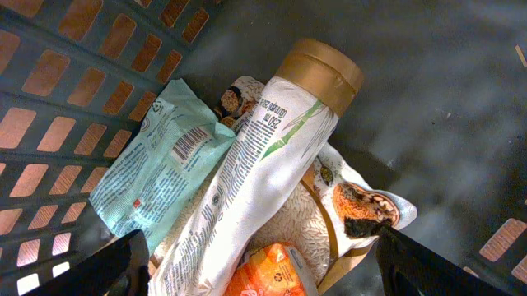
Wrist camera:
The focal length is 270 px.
* **the barcode at (193, 138) separation from fingertips:** 4.0 inches
* **the small orange packet at (273, 275) separation from fingertips:** 2.7 inches
* **the teal packet at (143, 192) separation from fingertips:** 4.7 inches
